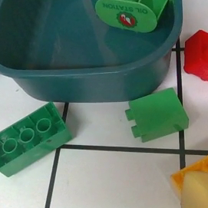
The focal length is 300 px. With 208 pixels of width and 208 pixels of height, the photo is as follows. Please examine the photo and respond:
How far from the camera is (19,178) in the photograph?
252 millimetres

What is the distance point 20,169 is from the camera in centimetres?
25.1

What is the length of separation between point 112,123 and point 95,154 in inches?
1.21

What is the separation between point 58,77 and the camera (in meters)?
0.217

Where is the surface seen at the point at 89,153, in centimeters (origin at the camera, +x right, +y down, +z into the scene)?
(-1.2, 4.0, 25.2)

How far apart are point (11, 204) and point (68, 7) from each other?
21.7 centimetres

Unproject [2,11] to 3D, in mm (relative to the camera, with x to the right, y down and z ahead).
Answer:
(-95, -86, 270)

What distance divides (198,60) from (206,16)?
0.085m

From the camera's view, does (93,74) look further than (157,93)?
No

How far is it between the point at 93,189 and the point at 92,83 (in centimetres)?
8.1

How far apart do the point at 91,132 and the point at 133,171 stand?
0.159 ft

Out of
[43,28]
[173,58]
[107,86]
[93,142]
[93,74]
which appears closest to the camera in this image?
[93,74]

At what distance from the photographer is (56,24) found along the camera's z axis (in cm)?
33.0

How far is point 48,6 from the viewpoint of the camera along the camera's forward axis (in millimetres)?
347

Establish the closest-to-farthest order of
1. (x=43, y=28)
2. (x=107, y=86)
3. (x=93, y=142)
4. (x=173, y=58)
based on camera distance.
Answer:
(x=107, y=86) < (x=93, y=142) < (x=173, y=58) < (x=43, y=28)

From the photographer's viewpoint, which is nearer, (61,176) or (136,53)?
(61,176)

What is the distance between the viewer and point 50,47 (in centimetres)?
31.5

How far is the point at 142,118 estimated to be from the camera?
24.3 centimetres

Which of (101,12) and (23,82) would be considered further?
(101,12)

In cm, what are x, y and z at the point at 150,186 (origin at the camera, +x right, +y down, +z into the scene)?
(3.3, 6.0, 23.1)

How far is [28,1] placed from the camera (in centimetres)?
31.5

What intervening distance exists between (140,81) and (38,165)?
0.357 ft

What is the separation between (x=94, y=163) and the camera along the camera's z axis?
0.812 feet
